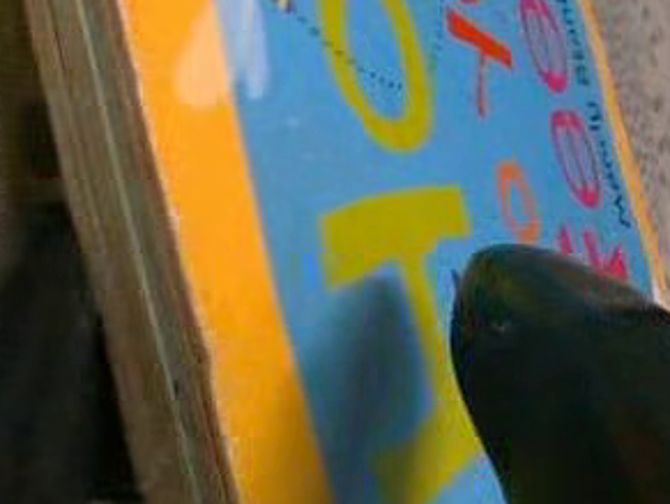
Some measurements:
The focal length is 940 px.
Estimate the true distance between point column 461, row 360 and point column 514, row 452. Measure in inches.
0.4 inches.
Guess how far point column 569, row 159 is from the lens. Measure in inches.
8.0 inches.
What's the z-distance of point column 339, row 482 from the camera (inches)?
3.9 inches.
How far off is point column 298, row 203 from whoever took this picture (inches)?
4.1 inches.
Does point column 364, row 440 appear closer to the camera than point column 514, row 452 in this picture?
No.
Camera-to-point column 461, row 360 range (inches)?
3.6 inches.
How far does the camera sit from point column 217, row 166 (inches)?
3.6 inches.
